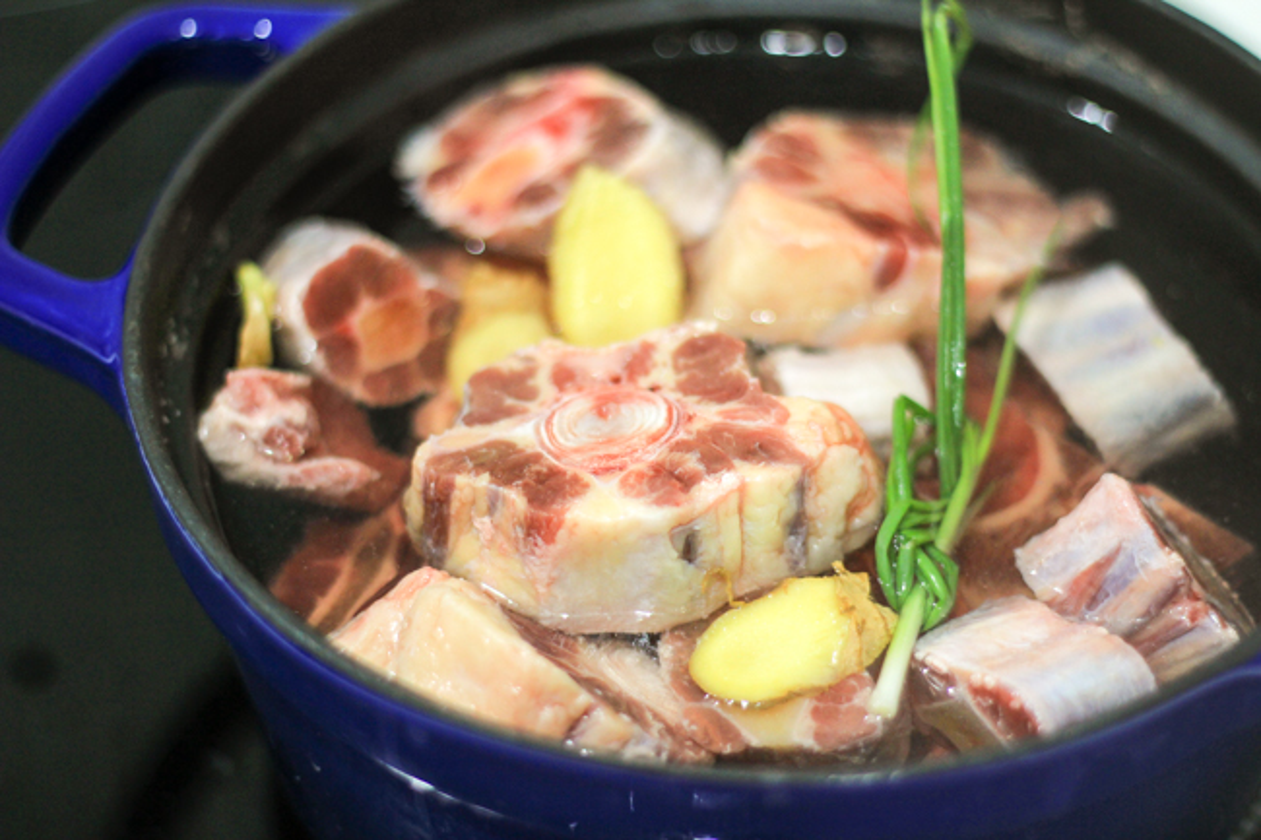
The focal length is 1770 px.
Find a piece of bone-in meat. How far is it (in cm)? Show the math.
Position in the image: (637, 484)
Edges: (408, 491), (881, 472)
Size in the image = sqrt((881 - 408)^2 + (491 - 472)^2) = 473 px
Actual size: about 9.3 cm
Distance from the camera = focal length * actual size / size in the image = 1770 * 9.3 / 473 = 34.8 cm
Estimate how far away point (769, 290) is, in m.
0.406
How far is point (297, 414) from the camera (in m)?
0.379
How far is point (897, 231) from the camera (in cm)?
41.2
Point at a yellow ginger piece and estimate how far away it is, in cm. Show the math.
Position in the image: (792, 641)
Edges: (691, 674), (889, 610)
Size in the image = sqrt((889 - 691)^2 + (674 - 610)^2) = 208 px
Actual size: about 4.0 cm
Distance from the camera = focal length * actual size / size in the image = 1770 * 4.0 / 208 = 34.0 cm
